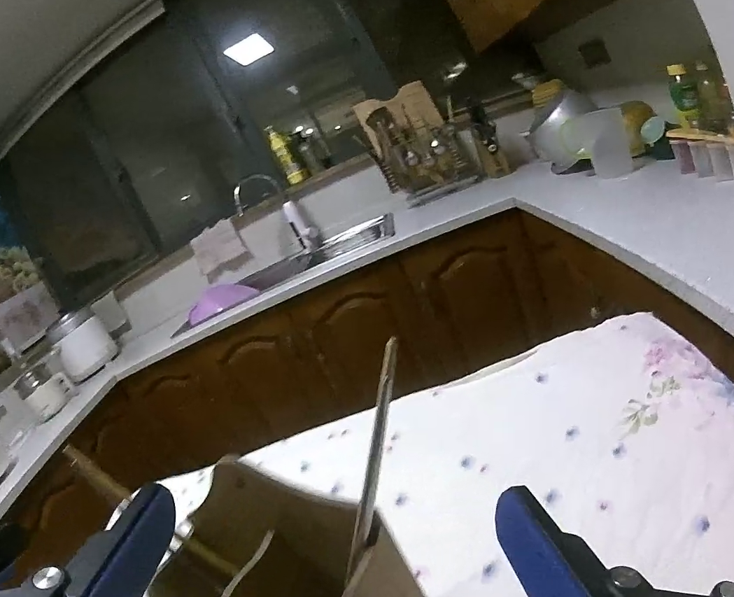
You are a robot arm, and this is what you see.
Point (x=291, y=162): how much farther than point (x=518, y=268)?
0.45 m
What depth does the camera see point (x=496, y=48) at?
1.53 m
What's the depth to point (x=421, y=311)?
1.22 m
does point (x=68, y=437) sit closer to the lens than point (x=276, y=157) does
Yes
Give me the range from the camera to point (x=178, y=190).
1.84 m
How far is point (x=518, y=268) away from point (x=496, y=48)?
1.04 m
